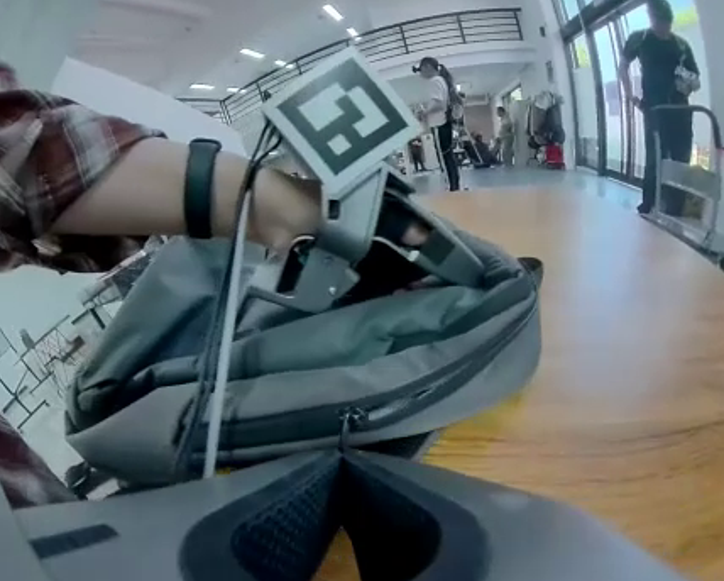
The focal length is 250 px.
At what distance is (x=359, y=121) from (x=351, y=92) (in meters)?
0.018

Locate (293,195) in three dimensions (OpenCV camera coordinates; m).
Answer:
(-0.044, -0.063, 0.162)

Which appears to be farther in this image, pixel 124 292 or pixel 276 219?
pixel 124 292

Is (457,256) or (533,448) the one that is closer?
(533,448)

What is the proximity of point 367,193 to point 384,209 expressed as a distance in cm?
2.6

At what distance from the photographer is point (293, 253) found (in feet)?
0.585

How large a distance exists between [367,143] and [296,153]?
3.9 cm

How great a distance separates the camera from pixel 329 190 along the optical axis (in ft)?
0.455

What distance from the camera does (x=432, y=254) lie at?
18.1cm

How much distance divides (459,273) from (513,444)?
0.124 m

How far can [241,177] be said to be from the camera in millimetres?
157

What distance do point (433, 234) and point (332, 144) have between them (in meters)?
0.088

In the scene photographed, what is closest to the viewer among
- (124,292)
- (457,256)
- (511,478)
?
(511,478)

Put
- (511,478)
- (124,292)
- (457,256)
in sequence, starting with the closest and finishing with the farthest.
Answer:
(511,478) → (457,256) → (124,292)

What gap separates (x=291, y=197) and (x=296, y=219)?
15mm

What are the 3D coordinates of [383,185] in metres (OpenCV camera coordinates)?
(0.013, -0.062, 0.149)

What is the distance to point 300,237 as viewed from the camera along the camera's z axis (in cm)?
17.1

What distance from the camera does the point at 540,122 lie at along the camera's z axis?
13.211ft

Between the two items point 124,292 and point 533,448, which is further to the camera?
point 124,292

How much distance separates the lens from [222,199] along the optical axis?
0.155 meters

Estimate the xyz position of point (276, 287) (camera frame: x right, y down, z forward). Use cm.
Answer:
(-6.0, -0.3, 17.4)

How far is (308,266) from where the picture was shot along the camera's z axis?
6.60 inches

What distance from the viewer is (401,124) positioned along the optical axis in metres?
0.135
